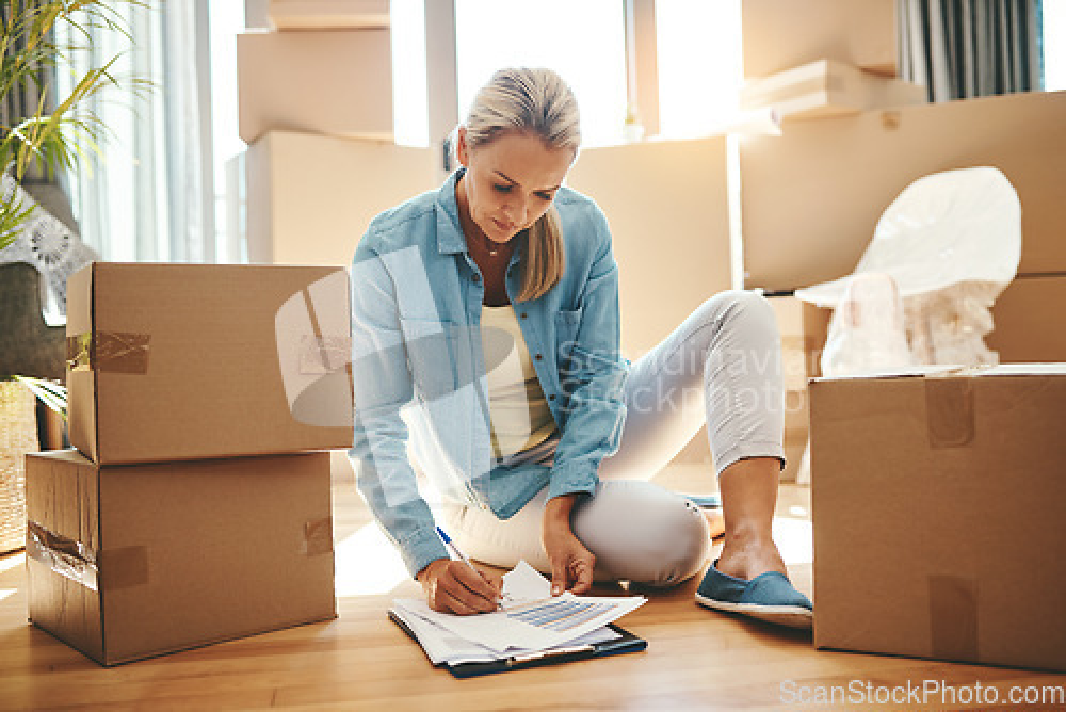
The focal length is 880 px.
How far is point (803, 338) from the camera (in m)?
2.24
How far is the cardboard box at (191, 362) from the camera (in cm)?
92.6
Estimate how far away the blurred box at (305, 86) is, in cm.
221.7
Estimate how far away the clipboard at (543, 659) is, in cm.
84.6
